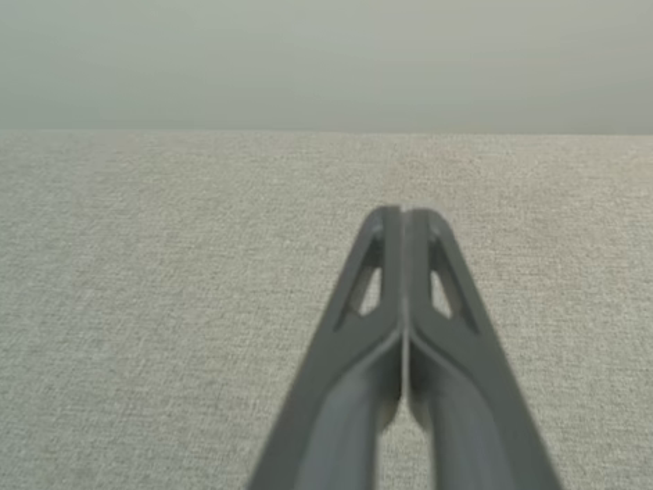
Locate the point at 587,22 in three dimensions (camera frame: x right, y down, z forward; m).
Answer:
(0.237, -0.201, 0.584)

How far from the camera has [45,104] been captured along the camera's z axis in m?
0.78

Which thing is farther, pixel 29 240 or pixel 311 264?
pixel 29 240

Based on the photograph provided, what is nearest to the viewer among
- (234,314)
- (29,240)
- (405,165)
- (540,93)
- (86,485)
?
(86,485)

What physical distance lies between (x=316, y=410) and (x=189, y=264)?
288 millimetres

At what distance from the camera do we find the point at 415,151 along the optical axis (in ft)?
1.44

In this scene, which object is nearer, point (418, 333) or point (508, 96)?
point (418, 333)

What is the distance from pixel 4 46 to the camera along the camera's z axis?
74.6cm

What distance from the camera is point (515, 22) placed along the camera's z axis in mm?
599

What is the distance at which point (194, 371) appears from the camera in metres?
0.30

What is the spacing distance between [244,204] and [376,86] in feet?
1.06

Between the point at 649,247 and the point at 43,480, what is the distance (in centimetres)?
28.5

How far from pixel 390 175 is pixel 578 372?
177 mm

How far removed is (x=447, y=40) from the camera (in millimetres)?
624

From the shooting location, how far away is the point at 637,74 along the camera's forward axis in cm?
60.4

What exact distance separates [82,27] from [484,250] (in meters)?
0.55

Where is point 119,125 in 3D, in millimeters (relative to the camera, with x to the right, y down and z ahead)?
(-232, -135, 775)

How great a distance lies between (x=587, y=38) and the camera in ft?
1.94

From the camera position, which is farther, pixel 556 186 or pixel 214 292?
pixel 556 186

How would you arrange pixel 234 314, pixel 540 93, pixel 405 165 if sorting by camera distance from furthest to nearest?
1. pixel 540 93
2. pixel 405 165
3. pixel 234 314

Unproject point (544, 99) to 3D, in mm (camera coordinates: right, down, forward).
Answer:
(213, -141, 639)

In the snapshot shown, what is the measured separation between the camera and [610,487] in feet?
0.78

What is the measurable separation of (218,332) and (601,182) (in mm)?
237
